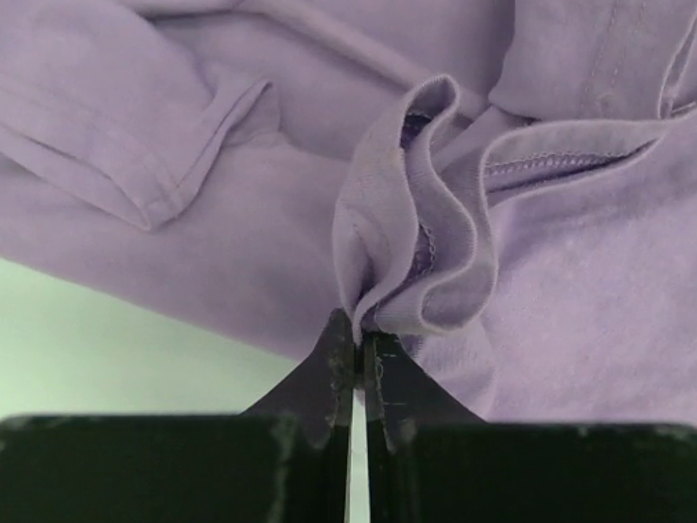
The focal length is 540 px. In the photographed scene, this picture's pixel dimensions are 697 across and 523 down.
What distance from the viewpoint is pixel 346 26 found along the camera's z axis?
19.8 cm

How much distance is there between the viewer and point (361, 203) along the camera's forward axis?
0.130 metres

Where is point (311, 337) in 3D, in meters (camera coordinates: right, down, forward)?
(-0.015, 0.031, 0.223)

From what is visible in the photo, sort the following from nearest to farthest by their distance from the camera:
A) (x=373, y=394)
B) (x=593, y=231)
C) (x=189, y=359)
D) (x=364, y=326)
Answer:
1. (x=373, y=394)
2. (x=364, y=326)
3. (x=593, y=231)
4. (x=189, y=359)

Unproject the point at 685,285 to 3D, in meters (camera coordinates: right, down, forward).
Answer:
(0.129, 0.009, 0.199)

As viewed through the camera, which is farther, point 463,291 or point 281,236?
point 281,236

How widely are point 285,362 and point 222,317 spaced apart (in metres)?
0.033

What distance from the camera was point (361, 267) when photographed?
133 mm

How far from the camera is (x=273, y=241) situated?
0.713 feet

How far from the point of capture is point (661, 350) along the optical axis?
0.669 ft

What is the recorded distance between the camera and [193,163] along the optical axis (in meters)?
0.215

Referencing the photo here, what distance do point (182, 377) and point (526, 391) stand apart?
14.5 centimetres

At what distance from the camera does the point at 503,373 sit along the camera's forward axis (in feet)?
0.676

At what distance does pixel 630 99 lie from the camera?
0.174 meters

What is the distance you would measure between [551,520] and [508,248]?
178 millimetres

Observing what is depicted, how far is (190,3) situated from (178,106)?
3.9 centimetres

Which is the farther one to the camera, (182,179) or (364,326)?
(182,179)

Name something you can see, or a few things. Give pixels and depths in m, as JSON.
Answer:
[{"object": "shirt", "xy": [404, 225], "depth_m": 0.126}]
